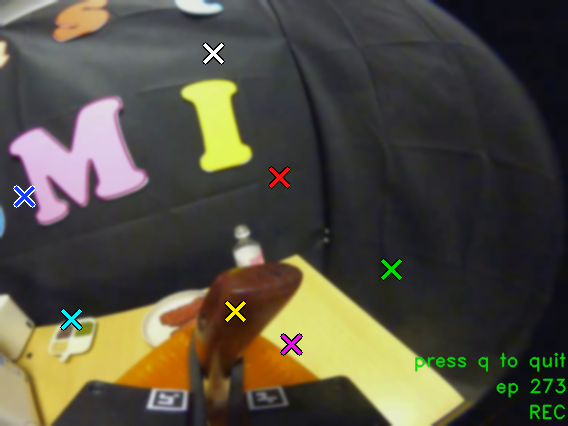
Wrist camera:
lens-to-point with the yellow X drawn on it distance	0.069 m
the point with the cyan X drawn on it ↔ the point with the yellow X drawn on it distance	0.856 m
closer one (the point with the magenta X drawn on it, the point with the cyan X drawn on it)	the point with the magenta X drawn on it
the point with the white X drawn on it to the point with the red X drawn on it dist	0.531 m
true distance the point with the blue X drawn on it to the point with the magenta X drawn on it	0.788 m
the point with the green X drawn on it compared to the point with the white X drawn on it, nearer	the point with the white X drawn on it
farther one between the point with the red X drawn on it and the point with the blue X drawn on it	the point with the red X drawn on it
